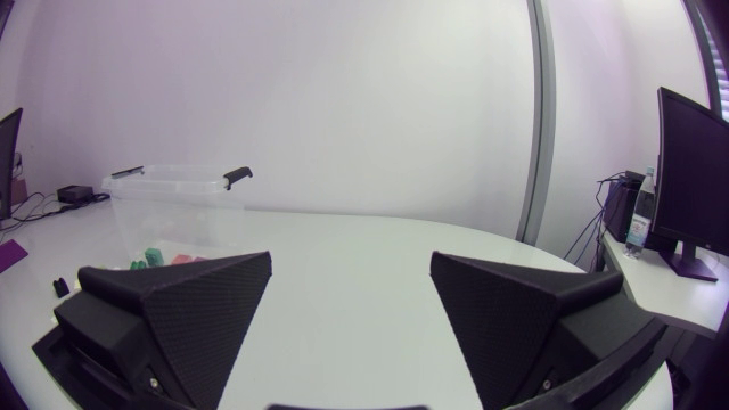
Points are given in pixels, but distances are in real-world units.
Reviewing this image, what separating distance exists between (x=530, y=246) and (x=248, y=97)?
93.9 cm

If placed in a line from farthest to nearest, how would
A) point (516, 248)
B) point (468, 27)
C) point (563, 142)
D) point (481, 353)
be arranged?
point (563, 142)
point (468, 27)
point (516, 248)
point (481, 353)

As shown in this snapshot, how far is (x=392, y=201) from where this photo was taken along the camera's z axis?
82.1 centimetres

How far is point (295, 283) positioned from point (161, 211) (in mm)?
260

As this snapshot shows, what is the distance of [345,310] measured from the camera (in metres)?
0.356

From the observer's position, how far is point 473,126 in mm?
778

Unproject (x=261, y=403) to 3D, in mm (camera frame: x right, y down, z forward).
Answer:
(-92, 211, 181)

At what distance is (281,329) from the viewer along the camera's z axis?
11.79 inches

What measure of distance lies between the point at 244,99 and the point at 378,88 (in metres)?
0.420

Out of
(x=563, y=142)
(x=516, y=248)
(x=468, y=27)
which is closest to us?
(x=516, y=248)

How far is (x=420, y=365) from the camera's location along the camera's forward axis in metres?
0.250

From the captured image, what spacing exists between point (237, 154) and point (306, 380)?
27.88 inches

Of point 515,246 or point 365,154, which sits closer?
point 515,246

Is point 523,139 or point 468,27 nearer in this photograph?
point 468,27

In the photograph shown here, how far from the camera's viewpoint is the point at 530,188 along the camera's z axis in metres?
0.606

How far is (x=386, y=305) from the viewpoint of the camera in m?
0.369

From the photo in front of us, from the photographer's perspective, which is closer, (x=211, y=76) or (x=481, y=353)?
(x=481, y=353)

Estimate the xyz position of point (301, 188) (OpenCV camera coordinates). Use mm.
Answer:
(-165, -11, 797)

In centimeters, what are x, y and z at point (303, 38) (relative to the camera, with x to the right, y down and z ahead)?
(-15.6, -47.5, 69.0)

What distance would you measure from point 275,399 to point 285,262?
306mm

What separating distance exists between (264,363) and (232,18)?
3.043 ft

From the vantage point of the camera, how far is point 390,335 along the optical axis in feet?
1.000

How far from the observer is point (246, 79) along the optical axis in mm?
711
